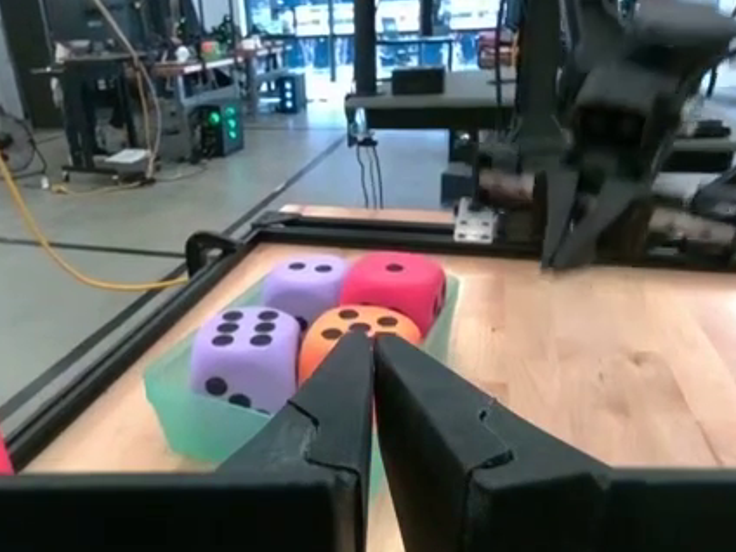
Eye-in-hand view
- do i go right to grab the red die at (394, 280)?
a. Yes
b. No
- a.
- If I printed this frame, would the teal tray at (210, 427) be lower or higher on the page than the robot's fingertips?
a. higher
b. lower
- b.
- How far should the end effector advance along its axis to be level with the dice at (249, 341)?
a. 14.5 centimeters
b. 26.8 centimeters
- b.
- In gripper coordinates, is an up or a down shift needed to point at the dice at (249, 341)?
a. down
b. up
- a.
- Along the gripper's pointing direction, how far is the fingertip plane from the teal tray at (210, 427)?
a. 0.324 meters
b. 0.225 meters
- b.
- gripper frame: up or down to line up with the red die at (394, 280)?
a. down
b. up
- a.
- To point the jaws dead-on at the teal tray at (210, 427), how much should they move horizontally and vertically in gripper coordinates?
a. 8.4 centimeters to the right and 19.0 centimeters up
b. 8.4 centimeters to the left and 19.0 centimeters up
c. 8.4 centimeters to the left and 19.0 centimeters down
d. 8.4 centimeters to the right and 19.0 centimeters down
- c.
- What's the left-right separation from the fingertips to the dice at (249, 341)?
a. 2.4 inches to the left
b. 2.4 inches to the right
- a.
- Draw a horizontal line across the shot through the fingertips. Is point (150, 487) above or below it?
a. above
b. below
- b.
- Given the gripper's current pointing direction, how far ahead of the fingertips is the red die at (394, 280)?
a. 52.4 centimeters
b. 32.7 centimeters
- b.
